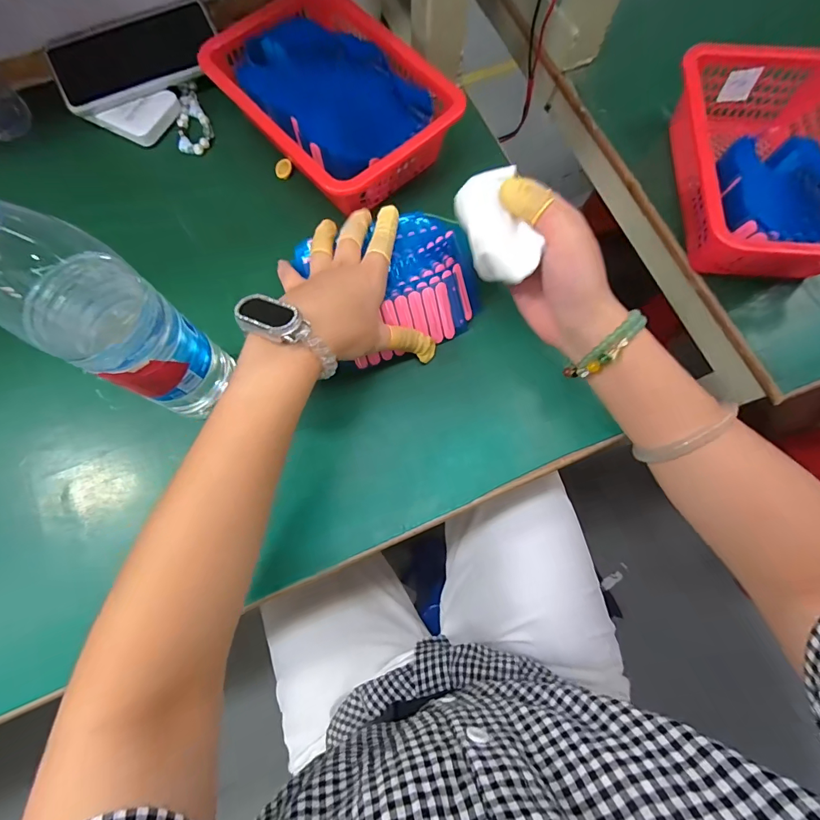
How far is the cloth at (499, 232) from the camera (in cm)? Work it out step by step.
Edge pixels: (478, 173), (518, 284)
True size ≈ 8.3 cm
Size in the image = √((518 − 478)² + (284 − 173)²) = 118 px
Focal length ≈ 410 px
Depth = focal length × true size / size in the image = 410 × 8.3 / 118 = 28.8 cm
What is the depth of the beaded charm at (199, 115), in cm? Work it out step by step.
Edge pixels: (191, 80), (196, 156)
True size ≈ 8.0 cm
Size in the image = √((196 − 191)² + (156 − 80)²) = 76 px
Depth = focal length × true size / size in the image = 410 × 8.0 / 76 = 43.2 cm
